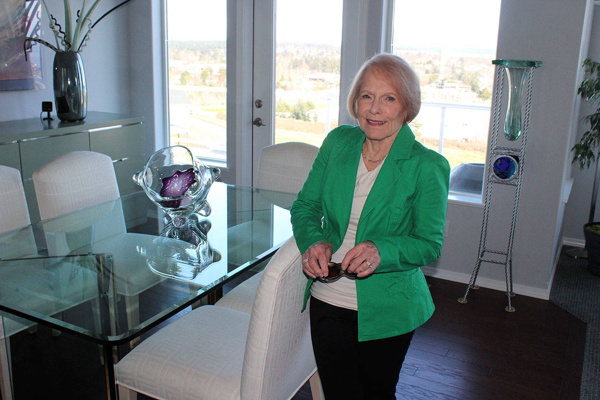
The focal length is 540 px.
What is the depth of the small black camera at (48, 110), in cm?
363.7
